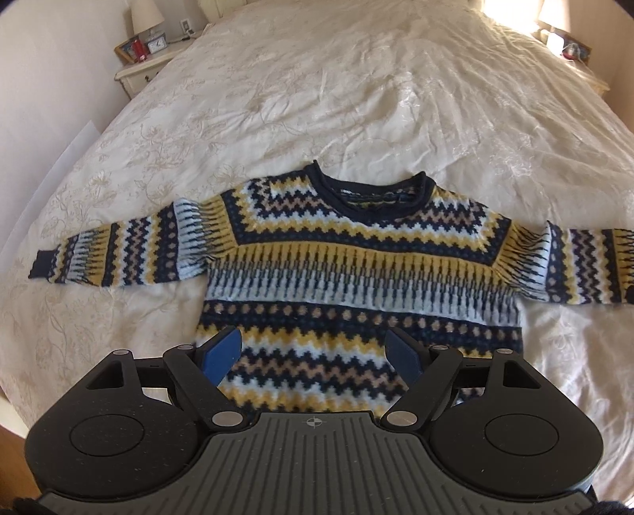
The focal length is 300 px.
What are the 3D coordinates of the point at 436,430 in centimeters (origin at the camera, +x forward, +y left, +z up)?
(5.5, -2.7, -3.7)

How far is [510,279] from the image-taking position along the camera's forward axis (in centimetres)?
31.7

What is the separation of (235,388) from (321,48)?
2.908 feet

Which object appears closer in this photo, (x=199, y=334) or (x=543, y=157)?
(x=199, y=334)

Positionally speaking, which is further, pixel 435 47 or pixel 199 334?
pixel 435 47

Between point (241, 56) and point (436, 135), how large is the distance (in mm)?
666

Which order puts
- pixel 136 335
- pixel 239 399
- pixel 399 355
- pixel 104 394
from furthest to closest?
pixel 136 335 → pixel 239 399 → pixel 399 355 → pixel 104 394

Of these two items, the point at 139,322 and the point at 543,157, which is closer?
the point at 139,322

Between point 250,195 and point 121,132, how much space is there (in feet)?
1.586

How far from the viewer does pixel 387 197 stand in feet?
1.303

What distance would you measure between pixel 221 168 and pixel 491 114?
56.6cm

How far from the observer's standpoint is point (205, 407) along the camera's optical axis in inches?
2.52

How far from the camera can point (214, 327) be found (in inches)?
12.74

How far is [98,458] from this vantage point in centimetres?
3.9

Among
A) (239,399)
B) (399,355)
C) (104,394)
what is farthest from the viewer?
(239,399)

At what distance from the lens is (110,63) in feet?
3.522

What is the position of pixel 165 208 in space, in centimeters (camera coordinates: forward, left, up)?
(41.0, 23.1, 8.7)

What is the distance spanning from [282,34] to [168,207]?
845 millimetres

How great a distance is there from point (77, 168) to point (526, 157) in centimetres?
96.6

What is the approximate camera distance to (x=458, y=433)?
0.172 ft

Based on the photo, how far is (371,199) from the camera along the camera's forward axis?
404mm

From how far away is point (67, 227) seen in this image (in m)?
0.427

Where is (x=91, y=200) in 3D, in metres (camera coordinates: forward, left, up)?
(0.454, 0.443, 0.128)
